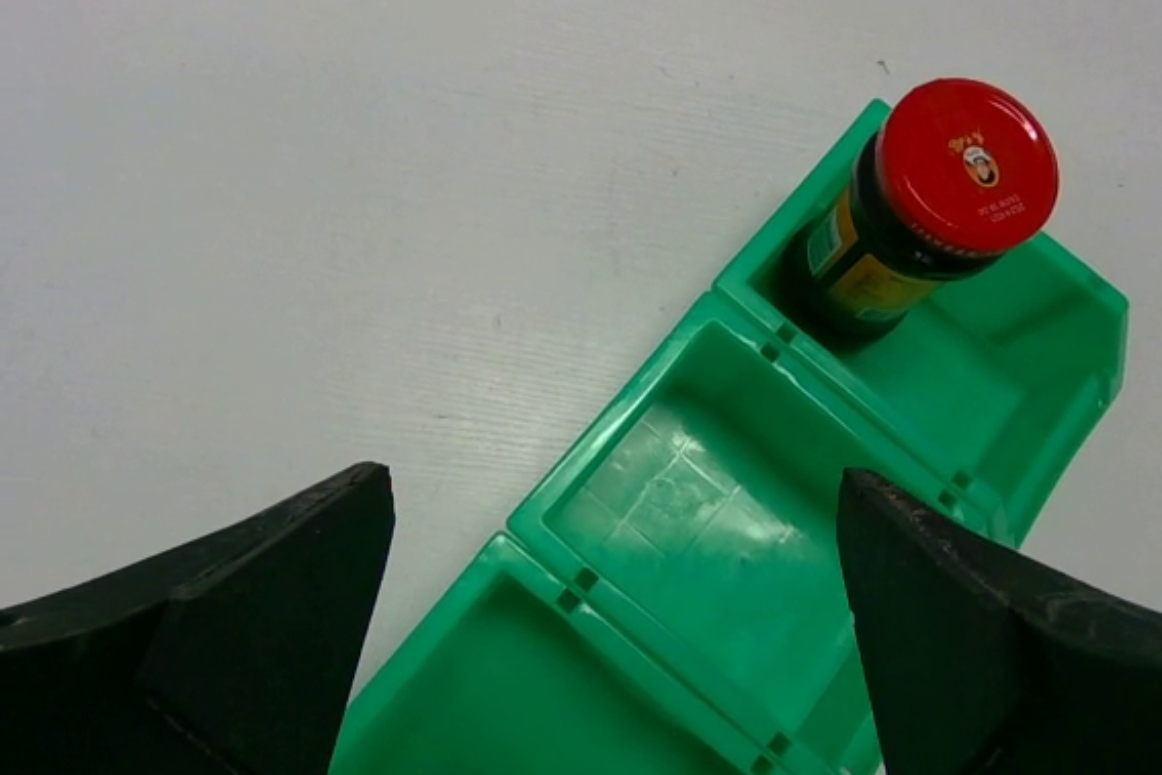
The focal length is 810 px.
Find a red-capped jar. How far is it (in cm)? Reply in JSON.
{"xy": [953, 183], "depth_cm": 27.4}
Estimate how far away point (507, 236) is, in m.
0.391
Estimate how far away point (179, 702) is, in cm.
8.2
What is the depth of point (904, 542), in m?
0.110
